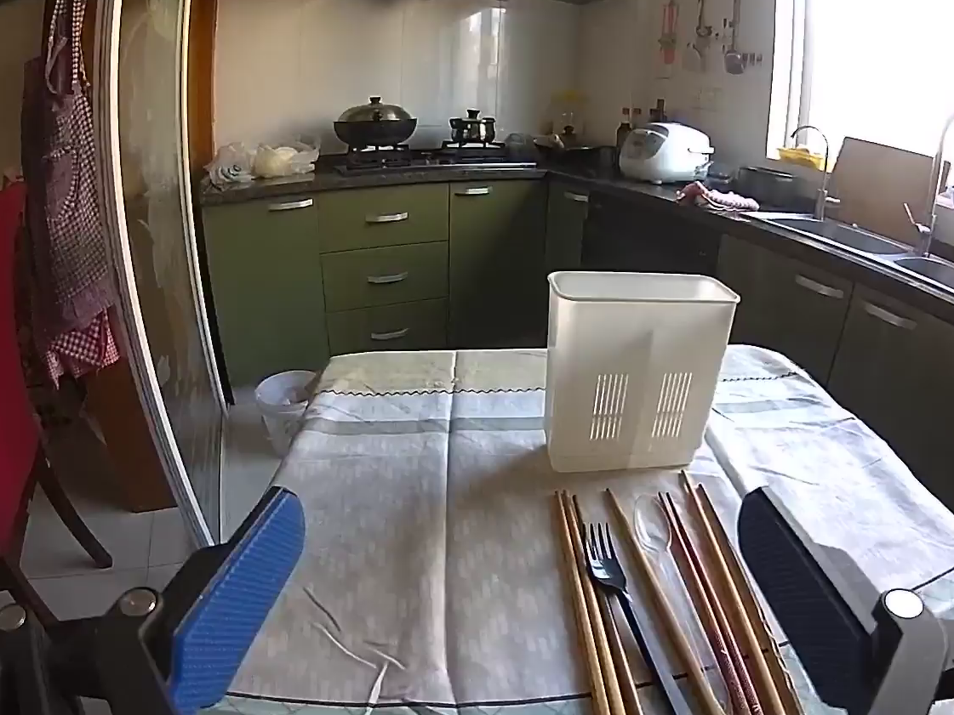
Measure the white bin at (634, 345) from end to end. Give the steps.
Actual size ≈ 16.5 cm
Endpoints: (639, 467), (643, 274)
Apparent size = √((643 − 639)² + (467 − 274)²) = 193 px
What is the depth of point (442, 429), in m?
0.489
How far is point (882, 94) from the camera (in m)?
1.271
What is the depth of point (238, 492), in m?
1.344
